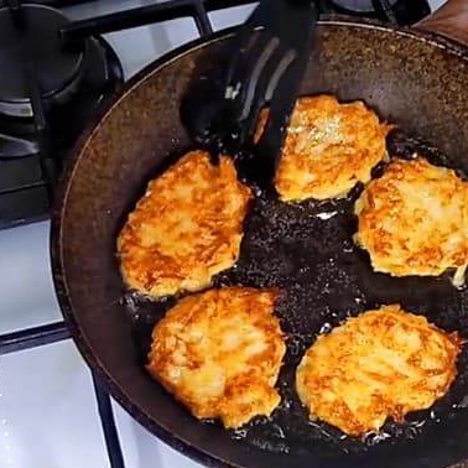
depth reading for the golden brown fritter at 377,369: 0.878 m
camera depth of the spot at pixel 384,112: 0.963 m
camera-to-spot at pixel 432,73 distance: 0.936 m
the spot at pixel 128,338 distance from viewpoint: 0.887 m
Euclidean distance the golden brown fritter at 377,369 to the spot at pixel 107,251: 0.155 m
camera depth of the spot at pixel 107,251: 0.903 m
